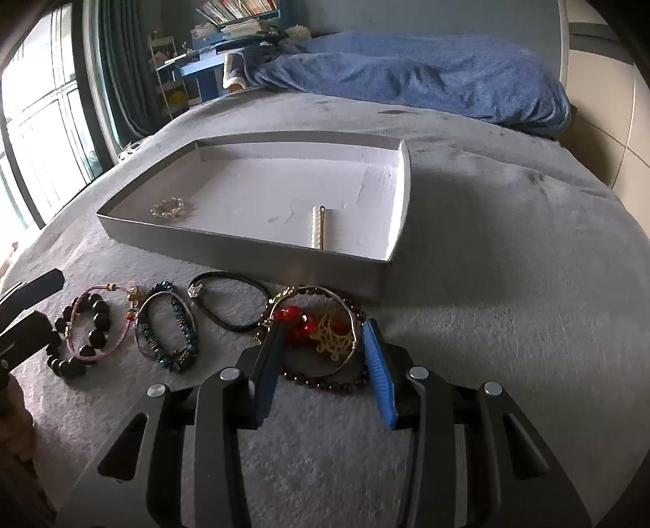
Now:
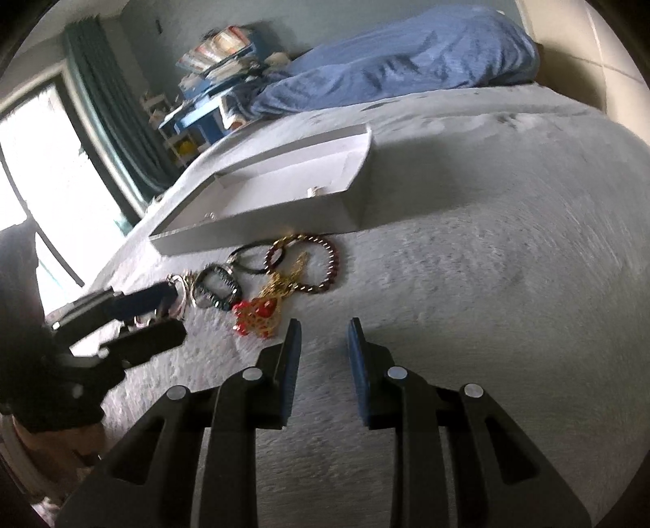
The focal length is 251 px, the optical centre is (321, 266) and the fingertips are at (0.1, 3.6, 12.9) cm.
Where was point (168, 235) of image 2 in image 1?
[119, 220]
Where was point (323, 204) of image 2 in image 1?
[352, 267]
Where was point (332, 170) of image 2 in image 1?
[344, 183]
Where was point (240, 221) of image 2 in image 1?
[215, 242]
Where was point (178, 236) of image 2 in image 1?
[132, 226]
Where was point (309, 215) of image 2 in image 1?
[322, 269]
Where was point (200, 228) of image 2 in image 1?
[161, 230]
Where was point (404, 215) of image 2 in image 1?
[441, 298]
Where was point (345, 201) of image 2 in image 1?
[381, 270]
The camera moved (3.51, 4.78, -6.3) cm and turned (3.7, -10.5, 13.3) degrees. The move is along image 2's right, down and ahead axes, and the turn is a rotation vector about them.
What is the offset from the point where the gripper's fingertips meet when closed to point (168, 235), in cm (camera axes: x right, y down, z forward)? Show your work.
Match in image 1: (119, 220)
Lens distortion: too large to triangulate
Depth ≈ 26.1 cm
Right of the camera ≈ -18.6 cm
Down from the camera ≈ -3.7 cm
From the fingertips = (right, down, depth) − fingertips = (-18.6, -3.7, 26.1) − (0.1, 3.6, 12.9) = (-18.7, -7.3, 13.2) cm
Would closing now pinch that exact spot? no
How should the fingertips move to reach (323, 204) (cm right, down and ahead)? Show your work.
Match in image 1: (352, 267)
Lens distortion: small
Corrected for the turn = (352, 267) rotated by (-3.7, 10.5, -13.3) degrees = (401, 271)
Disparity in x = 401 − 323 = 78 px
Pixels from centre = 401 − 321 = 80 px
Depth = (focal length × move right − pixels from centre × move ahead) ÷ disparity = (251 × 3.51 − 80 × (-6.3)) ÷ 78 = (881.01 − (-504)) ÷ 78 = 1385.01 ÷ 78 = 17.8 cm
Right of the camera = (x − centre x) × depth ÷ focal length = (323 − 321) × 17.8 ÷ 251 = 0.1 cm
Down from the camera = (y − centre y) × depth ÷ focal length = (204 − 266) × 17.8 ÷ 251 = -4.4 cm
From the fingertips = (right, down, depth) − fingertips = (0.1, -4.4, 17.8) − (0.1, 3.6, 12.9) = (0.0, -8.0, 4.9) cm
Would closing now pinch that exact spot? no
